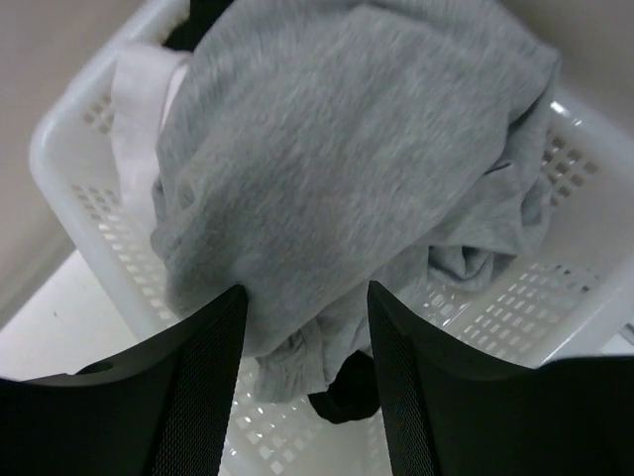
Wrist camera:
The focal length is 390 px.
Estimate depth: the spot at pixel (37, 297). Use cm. Somewhere near 39.9 centimetres.
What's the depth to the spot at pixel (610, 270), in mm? Approximately 191 millimetres.
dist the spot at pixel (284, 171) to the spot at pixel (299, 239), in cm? It's about 2.8 centimetres.
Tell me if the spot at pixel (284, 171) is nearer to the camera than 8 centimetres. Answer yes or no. No.
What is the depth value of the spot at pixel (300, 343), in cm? The camera is 20.8 centimetres from the spot at pixel (300, 343).
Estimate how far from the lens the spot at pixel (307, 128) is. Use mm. It's about 147 millimetres away.
